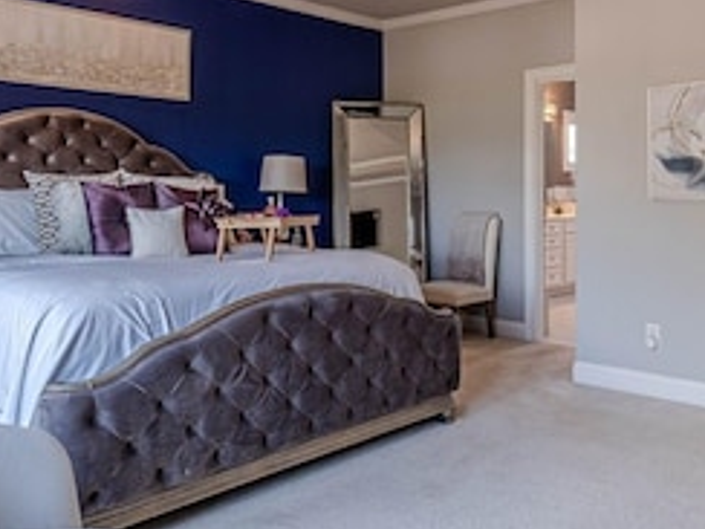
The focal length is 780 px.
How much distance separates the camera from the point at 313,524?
2906 mm

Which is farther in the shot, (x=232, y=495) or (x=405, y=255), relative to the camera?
(x=405, y=255)

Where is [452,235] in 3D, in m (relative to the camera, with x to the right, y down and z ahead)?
(0.84, -0.26, 6.46)

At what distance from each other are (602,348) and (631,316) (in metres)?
0.27

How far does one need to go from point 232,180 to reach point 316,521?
336 cm

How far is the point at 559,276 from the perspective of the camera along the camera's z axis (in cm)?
768

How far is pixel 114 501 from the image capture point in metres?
2.77

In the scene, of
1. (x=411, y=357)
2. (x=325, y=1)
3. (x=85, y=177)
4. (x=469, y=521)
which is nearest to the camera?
(x=469, y=521)

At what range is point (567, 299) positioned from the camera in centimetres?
795

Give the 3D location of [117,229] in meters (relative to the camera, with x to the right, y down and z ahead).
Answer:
(-1.21, -0.20, 4.14)

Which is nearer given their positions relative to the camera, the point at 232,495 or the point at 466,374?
the point at 232,495

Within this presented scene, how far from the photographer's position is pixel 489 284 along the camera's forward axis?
20.2 feet

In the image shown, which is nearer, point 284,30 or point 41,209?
point 41,209

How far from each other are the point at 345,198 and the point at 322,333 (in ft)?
10.6

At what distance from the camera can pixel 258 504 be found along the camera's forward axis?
10.2 ft

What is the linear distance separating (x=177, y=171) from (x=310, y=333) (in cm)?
241

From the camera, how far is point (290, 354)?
3251 millimetres

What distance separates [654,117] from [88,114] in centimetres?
339

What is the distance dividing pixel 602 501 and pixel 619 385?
1.67 m

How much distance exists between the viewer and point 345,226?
6.46 metres

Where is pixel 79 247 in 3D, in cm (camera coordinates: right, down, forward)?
(-141, -11, 418)

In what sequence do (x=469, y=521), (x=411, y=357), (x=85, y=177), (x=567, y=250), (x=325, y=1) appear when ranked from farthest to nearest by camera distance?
(x=567, y=250), (x=325, y=1), (x=85, y=177), (x=411, y=357), (x=469, y=521)

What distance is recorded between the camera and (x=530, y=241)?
237 inches
